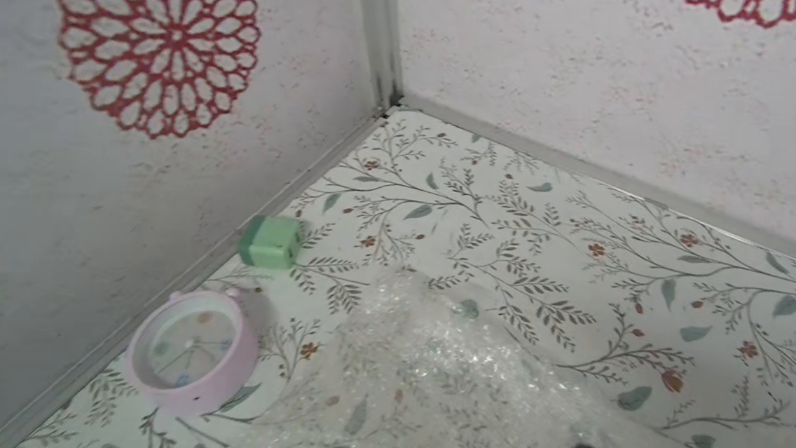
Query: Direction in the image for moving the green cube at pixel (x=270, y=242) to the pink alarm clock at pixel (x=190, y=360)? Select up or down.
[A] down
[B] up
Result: A
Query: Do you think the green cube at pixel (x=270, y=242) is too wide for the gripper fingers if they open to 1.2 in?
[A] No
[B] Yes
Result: B
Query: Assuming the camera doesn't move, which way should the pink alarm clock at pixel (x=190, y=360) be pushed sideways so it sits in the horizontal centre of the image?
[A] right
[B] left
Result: A
